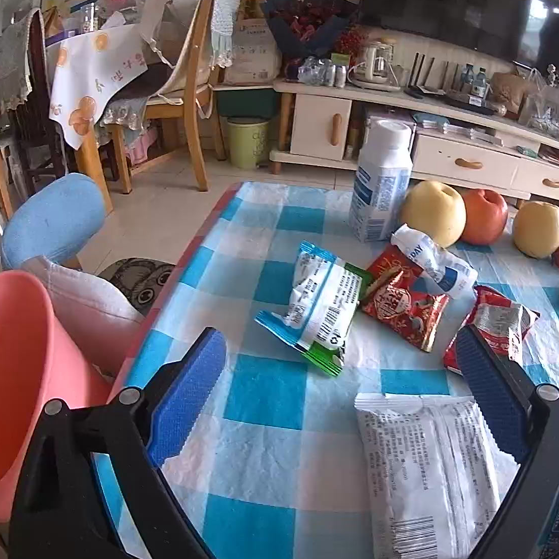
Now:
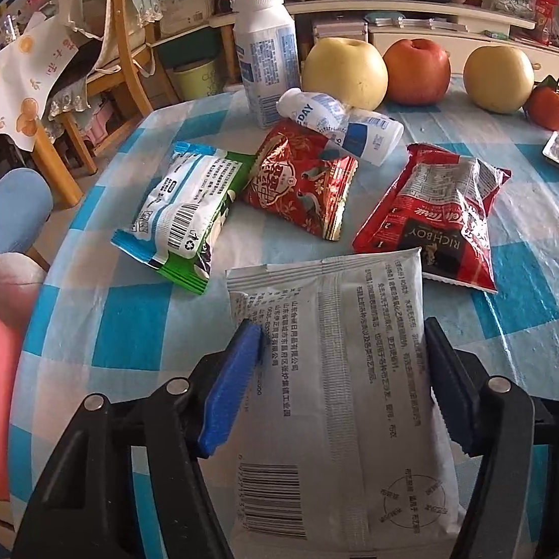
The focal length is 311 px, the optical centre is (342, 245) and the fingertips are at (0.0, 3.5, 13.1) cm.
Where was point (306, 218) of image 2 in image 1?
[412, 333]
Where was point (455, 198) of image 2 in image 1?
[507, 334]
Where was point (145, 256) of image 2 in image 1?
[292, 340]
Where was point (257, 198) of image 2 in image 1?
[376, 311]
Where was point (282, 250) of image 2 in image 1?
[392, 353]
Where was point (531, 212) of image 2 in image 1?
[548, 343]
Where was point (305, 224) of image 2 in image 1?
[410, 337]
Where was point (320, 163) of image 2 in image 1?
[428, 296]
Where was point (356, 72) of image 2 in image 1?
[448, 220]
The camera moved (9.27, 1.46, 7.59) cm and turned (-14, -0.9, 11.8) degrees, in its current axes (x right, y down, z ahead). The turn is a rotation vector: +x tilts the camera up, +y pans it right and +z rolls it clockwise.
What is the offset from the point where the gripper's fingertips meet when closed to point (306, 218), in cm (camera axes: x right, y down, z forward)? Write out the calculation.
Same point in image 1: (412, 333)
Lens distortion: small
Corrected for the turn = (412, 333) rotated by (14, 0.9, -11.8) degrees = (423, 239)
Disparity in x = 423 - 306 = 117 px
Pixels from centre = 423 - 342 = 81 px
Depth = (focal length * move right - pixels from centre * move ahead) / disparity = (311 * 9.27 - 81 * 7.59) / 117 = (2882.97 - 614.79) / 117 = 2268.18 / 117 = 19.4 cm
Right of the camera = (x - centre x) * depth / focal length = (306 - 342) * 19.4 / 311 = -2.2 cm
Down from the camera = (y - centre y) * depth / focal length = (218 - 245) * 19.4 / 311 = -1.7 cm
From the fingertips = (right, down, depth) - fingertips = (-2.2, -1.7, 19.4) - (0.0, 3.5, 13.1) = (-2.2, -5.2, 6.3) cm
Would the fingertips close on that exact spot? no
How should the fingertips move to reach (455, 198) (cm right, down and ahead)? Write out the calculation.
Same point in image 1: (507, 334)
Lens distortion: too large to triangulate
Depth ~ 17.2 cm
Right of the camera ~ 6.6 cm
Down from the camera ~ -2.8 cm
From the fingertips = (right, down, depth) - fingertips = (6.6, -2.8, 17.2) - (0.0, 3.5, 13.1) = (6.6, -6.3, 4.1) cm
Would the fingertips close on that exact spot? no
